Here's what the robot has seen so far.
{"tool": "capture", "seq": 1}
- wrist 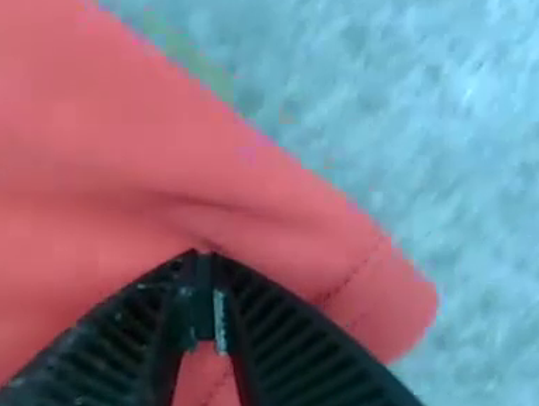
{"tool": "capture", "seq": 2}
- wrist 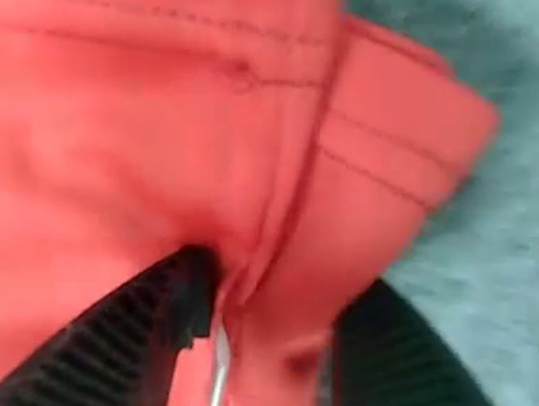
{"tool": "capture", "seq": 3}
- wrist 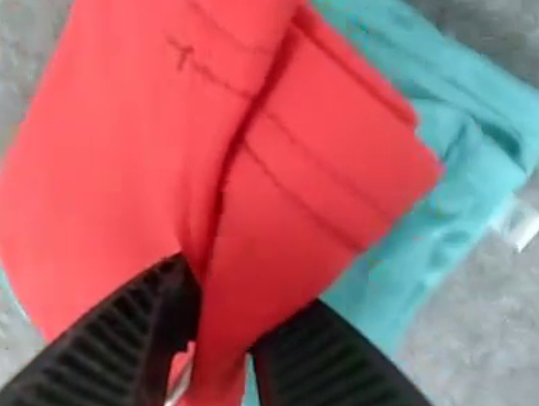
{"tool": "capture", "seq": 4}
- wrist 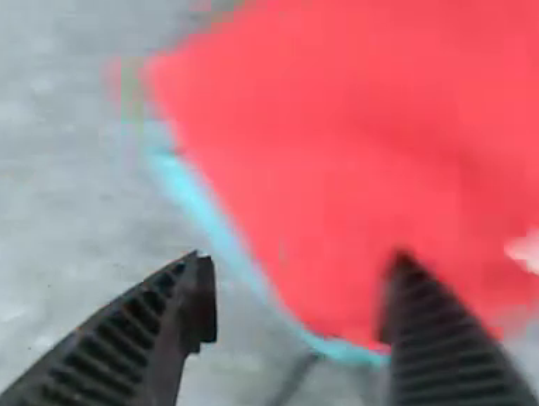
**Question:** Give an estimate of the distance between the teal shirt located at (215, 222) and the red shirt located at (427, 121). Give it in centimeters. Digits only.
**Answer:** 9.9

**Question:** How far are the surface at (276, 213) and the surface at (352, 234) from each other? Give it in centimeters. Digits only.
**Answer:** 3.4

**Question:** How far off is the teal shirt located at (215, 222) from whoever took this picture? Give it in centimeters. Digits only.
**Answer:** 28.0

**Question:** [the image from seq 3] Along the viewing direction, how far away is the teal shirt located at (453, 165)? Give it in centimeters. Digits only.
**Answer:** 22.9

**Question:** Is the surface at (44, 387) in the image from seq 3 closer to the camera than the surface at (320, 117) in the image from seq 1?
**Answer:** Yep.

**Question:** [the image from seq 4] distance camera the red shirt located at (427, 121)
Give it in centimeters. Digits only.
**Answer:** 26.5

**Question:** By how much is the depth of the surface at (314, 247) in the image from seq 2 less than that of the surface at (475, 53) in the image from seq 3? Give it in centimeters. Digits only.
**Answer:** 10.6

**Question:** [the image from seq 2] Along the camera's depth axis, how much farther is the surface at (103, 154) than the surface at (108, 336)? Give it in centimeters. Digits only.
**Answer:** 2.3

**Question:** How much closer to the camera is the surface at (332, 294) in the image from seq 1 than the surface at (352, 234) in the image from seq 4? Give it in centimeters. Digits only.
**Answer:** 15.2

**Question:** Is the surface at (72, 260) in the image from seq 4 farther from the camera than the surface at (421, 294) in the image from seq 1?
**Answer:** Yep.

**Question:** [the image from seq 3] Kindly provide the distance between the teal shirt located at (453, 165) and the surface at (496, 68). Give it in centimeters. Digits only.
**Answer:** 3.7

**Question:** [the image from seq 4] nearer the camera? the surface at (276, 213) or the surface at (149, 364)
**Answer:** surface at (149, 364)

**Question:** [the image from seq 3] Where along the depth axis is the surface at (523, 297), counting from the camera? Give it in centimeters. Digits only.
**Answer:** 25.9

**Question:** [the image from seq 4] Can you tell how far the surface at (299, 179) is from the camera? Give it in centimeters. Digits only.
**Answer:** 27.4

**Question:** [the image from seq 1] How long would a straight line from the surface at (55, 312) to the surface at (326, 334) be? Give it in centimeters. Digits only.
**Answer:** 5.4

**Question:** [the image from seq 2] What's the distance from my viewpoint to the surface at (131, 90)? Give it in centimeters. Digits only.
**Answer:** 12.3

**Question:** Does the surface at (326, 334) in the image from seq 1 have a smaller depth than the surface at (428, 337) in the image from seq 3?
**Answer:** Yep.

